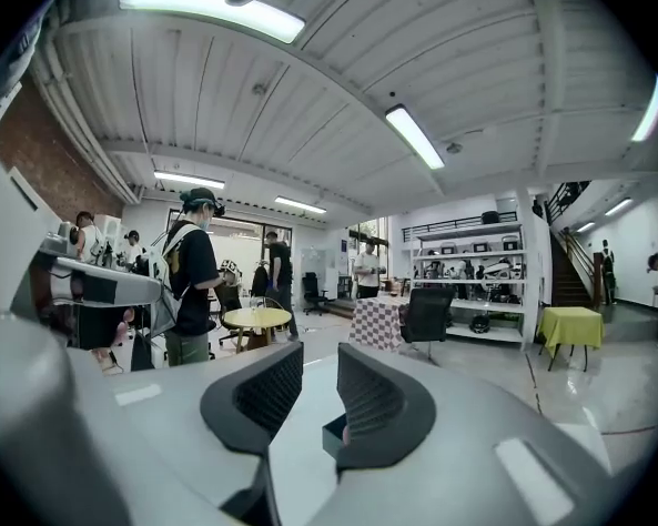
### Can you tell how far point x=416, y=219 is from the camera, in m? Return JSON.
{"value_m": 6.23}

### For my depth test, please say which of point x=296, y=251 and point x=451, y=253 is the farther object. Return JSON.
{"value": "point x=296, y=251"}

### How far away does point x=305, y=155 sit from the point where this was shot, in m? Return JSON.
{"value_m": 2.37}

### delta depth point x=231, y=179 vs point x=458, y=339, in m? Return JSON.
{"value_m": 0.55}

### For this image, is point x=257, y=149 less than 1.2 m away from the camera? Return JSON.
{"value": false}

